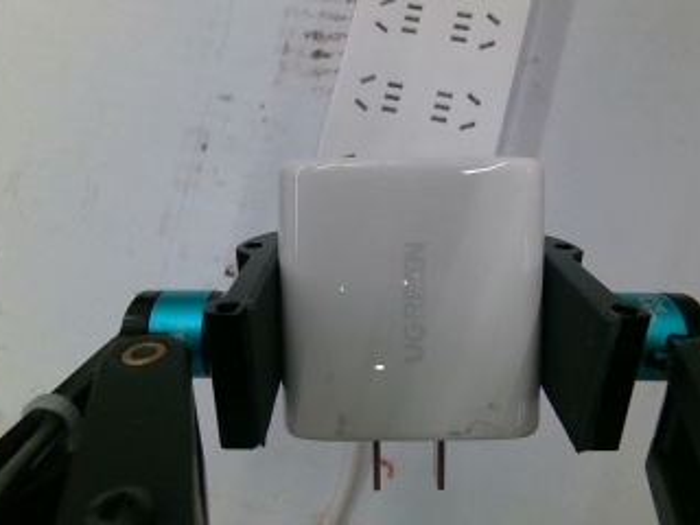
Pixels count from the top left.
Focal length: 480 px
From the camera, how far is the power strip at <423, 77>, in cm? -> Approx. 23.6 centimeters
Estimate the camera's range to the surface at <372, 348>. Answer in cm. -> Approx. 7.4 centimeters
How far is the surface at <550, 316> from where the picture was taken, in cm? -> Approx. 7.5 centimeters
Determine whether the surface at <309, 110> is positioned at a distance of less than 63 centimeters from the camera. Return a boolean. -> True
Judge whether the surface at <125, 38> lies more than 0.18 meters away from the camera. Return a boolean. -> True
